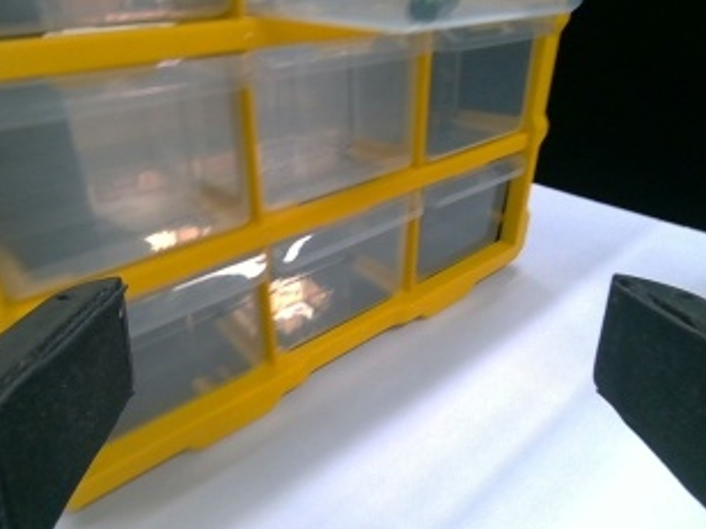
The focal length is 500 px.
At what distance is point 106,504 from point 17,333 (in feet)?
0.726

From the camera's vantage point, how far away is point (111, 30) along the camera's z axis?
0.174m

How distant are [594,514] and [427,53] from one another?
0.256 meters

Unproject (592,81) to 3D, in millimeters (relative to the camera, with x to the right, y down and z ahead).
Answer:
(585, -453, 1278)

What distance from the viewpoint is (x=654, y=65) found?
1169 mm

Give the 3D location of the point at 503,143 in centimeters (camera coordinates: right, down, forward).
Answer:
(10.9, -8.9, 37.7)

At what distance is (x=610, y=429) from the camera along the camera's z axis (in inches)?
11.74

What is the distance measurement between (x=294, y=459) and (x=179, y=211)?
0.148m

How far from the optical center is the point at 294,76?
0.785 feet

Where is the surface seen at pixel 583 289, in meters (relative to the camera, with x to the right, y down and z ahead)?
(0.187, 0.021, 0.425)

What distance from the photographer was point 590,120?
1.323 m

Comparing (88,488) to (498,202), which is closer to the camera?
(88,488)

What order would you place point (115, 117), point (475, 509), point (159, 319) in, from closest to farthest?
point (115, 117) → point (159, 319) → point (475, 509)

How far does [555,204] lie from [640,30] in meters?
0.855

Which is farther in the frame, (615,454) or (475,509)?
(615,454)

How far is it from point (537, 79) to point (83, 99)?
1.043 ft

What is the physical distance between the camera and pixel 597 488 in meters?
0.263

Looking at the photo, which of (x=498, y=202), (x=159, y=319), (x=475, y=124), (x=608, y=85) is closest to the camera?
(x=159, y=319)

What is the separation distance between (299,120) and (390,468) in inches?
7.48

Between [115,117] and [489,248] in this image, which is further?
[489,248]

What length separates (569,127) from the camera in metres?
1.371

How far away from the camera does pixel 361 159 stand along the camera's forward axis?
0.294 meters

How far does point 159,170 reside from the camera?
0.210 meters
